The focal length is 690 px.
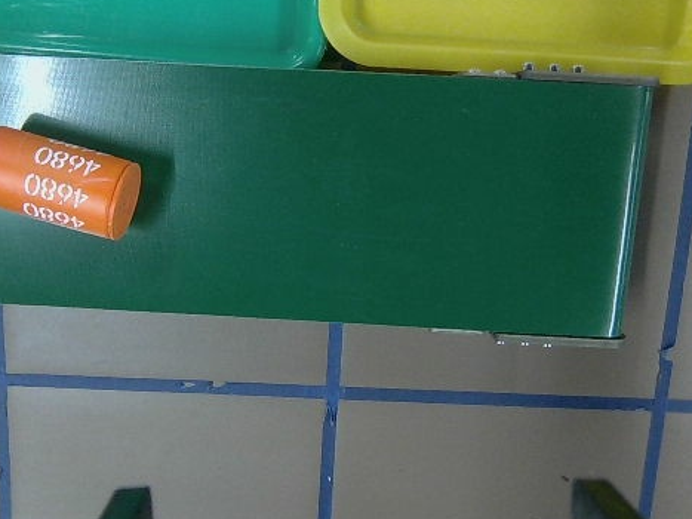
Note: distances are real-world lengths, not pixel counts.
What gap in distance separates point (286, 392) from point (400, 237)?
16.3cm

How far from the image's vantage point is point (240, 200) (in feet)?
1.336

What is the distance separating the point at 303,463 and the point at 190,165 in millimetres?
247

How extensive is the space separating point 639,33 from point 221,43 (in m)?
0.277

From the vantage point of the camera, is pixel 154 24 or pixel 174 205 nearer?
pixel 174 205

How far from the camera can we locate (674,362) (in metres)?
0.513

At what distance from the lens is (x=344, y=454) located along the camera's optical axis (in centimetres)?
51.9

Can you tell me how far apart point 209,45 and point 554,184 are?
9.41 inches

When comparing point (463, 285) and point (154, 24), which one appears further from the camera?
point (154, 24)

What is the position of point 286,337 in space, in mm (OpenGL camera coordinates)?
(-43, -56, -499)

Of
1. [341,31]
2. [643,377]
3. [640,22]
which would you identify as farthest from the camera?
[643,377]

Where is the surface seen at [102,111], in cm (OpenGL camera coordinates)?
(-14.2, 8.6, -39.5)

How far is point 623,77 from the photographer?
40.5 centimetres

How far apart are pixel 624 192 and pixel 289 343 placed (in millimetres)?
243

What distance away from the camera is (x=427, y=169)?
1.341ft

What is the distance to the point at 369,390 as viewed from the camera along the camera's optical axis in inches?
20.03

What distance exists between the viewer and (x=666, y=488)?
535mm

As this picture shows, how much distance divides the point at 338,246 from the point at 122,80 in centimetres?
15.9

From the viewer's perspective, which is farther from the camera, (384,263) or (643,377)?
(643,377)

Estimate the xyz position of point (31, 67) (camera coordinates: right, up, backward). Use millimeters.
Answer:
(-182, 111, -388)

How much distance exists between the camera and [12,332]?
49.1cm

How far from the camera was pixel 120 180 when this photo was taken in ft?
1.236

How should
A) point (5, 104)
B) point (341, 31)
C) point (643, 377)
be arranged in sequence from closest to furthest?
point (5, 104) < point (341, 31) < point (643, 377)
